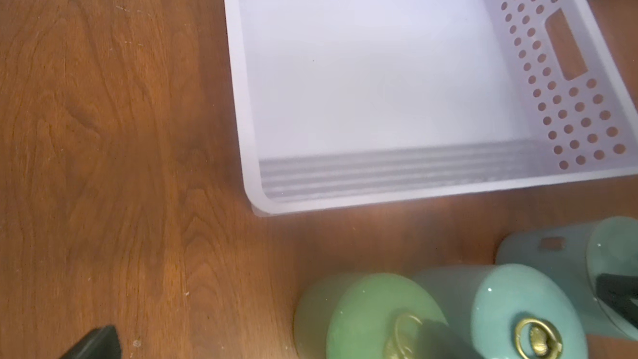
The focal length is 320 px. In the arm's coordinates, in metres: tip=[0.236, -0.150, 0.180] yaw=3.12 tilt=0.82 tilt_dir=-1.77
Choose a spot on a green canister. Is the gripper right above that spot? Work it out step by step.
Green canister: pixel (365, 355)
Where the gripper would land: (231, 297)
Offset right in the image ≈ 0.066 m
Offset up in the image ≈ -0.024 m
Image right, in the arm's axes = (cos(yaw), sin(yaw)) = (cos(3.12), sin(3.12)) = (-1.000, 0.022)
Image up, in the arm's axes = (-sin(yaw), cos(yaw)) = (-0.022, -1.000)
Move = offset right × image right + offset up × image up = 0.066 × (-1.000, 0.022) + (-0.024) × (-0.022, -1.000) = (-0.065, 0.025) m
Goal = tip + move = (0.236, -0.150) + (-0.065, 0.025) = (0.171, -0.125) m
Distance to move = √((-0.065)² + 0.025²) = 0.070 m
Lined up (within 0.02 m)? 0.070 ≥ 0.02, so no
